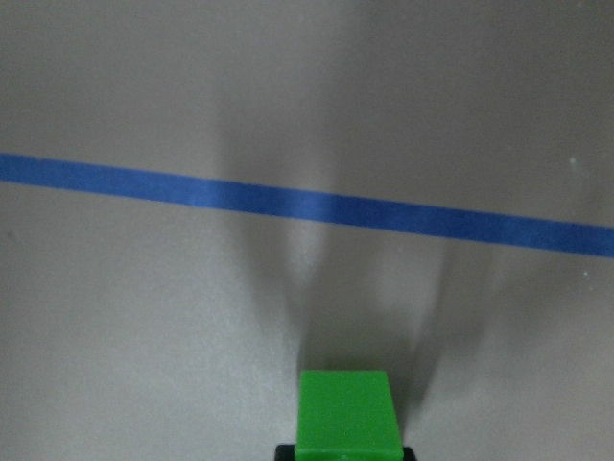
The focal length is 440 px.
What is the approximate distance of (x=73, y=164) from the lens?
0.148 metres

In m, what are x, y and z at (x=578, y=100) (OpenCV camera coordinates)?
(0.078, -0.037, 0.128)

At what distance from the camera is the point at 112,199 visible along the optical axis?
5.95 inches

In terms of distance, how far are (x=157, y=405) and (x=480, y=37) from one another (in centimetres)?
17.4

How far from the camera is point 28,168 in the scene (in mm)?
150

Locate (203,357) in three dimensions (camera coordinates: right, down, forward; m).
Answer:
(-0.040, 0.049, 0.168)

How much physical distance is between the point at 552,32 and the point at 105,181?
144 mm

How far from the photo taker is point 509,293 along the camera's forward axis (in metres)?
0.149

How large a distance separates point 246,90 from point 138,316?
3.61 inches

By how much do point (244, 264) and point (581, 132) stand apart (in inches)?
4.46

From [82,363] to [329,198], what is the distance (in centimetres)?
11.8

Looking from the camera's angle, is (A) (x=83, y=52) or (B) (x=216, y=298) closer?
(A) (x=83, y=52)

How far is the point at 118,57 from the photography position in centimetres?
13.6

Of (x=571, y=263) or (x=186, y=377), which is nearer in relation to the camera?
(x=571, y=263)

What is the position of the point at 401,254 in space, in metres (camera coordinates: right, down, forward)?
(0.031, 0.008, 0.148)

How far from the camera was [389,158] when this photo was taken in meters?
0.138

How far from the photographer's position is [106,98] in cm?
14.0

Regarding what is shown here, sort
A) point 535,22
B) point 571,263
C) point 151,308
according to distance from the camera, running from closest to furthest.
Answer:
point 535,22 < point 571,263 < point 151,308

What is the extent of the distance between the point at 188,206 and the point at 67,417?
110mm

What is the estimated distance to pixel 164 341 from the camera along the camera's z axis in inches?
6.60

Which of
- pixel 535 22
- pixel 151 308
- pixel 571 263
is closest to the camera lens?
pixel 535 22

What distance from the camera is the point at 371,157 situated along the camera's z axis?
13.8cm
